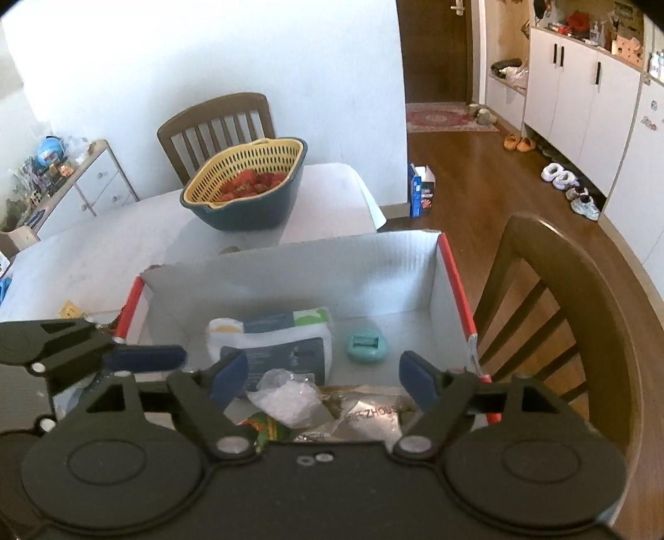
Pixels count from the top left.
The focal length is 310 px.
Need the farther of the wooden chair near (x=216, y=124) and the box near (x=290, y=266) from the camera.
The wooden chair
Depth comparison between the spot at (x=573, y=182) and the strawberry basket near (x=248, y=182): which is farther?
The spot at (x=573, y=182)
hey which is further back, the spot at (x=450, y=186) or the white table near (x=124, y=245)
The spot at (x=450, y=186)
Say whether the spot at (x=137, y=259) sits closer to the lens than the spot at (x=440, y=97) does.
Yes
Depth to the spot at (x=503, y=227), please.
Around 136.4 cm
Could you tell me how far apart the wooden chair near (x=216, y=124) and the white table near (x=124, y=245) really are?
Around 77.1 cm
